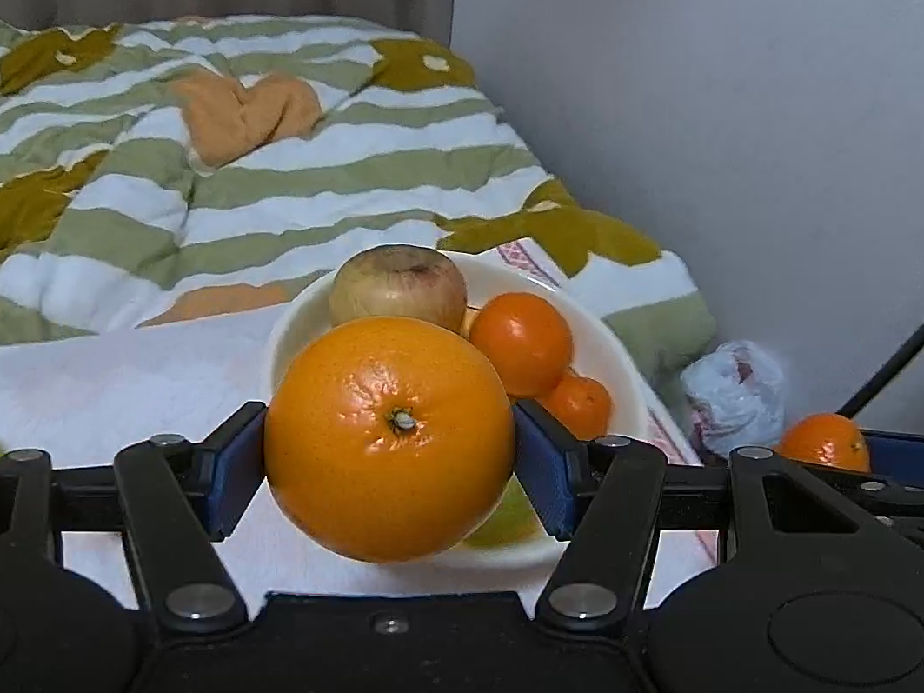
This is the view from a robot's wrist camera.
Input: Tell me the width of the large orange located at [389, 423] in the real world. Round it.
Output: 5 cm
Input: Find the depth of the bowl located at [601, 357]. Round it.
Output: 36 cm
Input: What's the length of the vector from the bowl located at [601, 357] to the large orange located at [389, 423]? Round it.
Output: 26 cm
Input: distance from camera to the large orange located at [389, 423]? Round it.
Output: 12 cm
